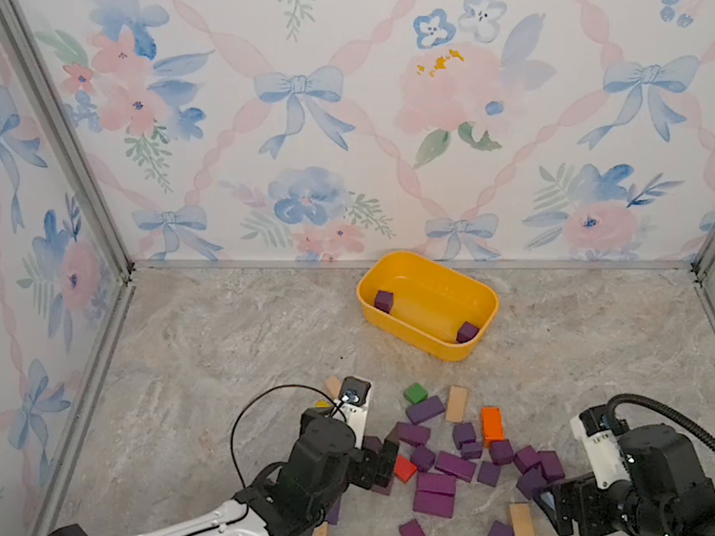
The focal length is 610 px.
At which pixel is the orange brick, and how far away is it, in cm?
(493, 420), 99.5 cm
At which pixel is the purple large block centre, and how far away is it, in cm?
(432, 494), 92.1 cm
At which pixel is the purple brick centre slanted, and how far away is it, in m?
(449, 464), 0.956 m
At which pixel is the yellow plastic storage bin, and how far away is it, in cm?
(432, 299), 116.6 cm
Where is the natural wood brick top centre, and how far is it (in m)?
(456, 404), 1.024 m
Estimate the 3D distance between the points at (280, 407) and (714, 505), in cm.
65.4
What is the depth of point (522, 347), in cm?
111.0
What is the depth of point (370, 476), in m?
0.778
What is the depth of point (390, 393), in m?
1.043
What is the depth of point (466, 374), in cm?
107.2
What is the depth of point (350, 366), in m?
1.079
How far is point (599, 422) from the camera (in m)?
0.710
